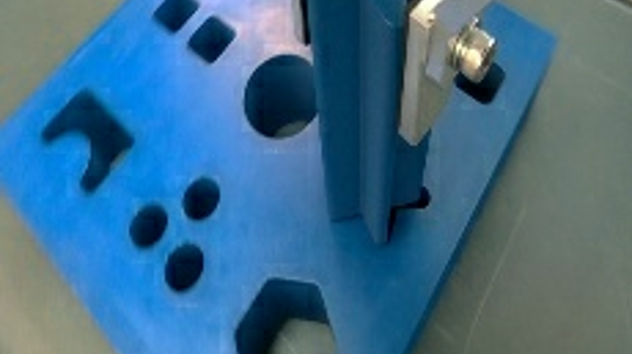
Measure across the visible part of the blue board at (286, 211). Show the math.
True size ≈ 23.3 cm
Edges: (48, 83), (435, 291)
Size in pixels = √((435 - 48)² + (291 - 83)²) = 439 px
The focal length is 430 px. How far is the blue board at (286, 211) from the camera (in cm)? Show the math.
Distance = focal length · true size / size in pixels = 430 · 23.3 / 439 = 22.8 cm
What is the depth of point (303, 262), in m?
0.195
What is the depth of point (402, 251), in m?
0.194
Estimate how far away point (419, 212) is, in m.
0.201
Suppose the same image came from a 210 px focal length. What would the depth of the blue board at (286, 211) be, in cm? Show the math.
Distance = focal length · true size / size in pixels = 210 · 23.3 / 439 = 11.1 cm
